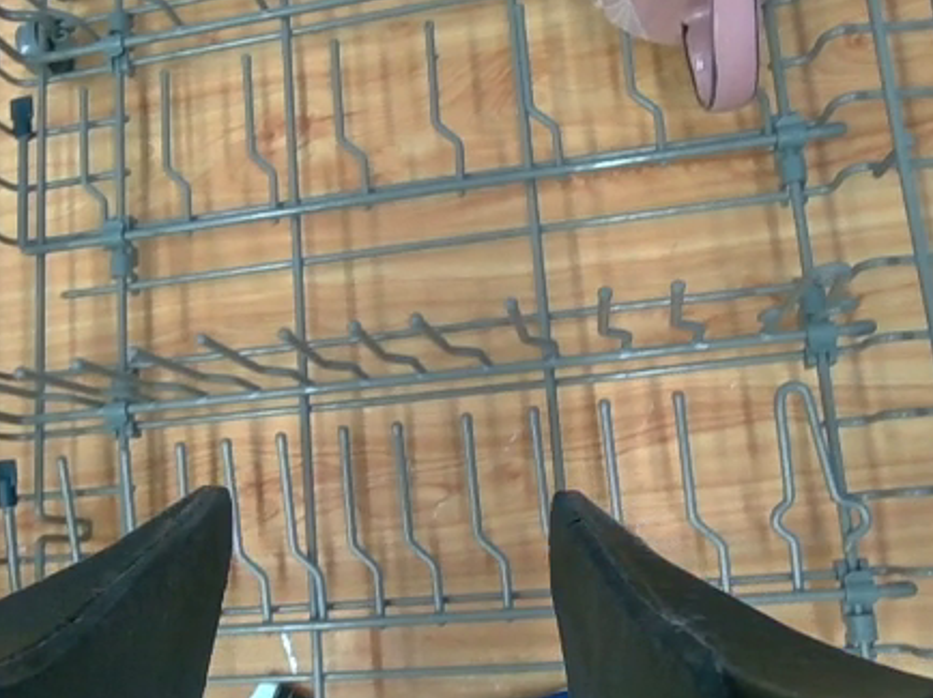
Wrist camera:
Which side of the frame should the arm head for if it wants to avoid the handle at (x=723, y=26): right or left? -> Left.
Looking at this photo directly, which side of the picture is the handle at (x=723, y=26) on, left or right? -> Right.
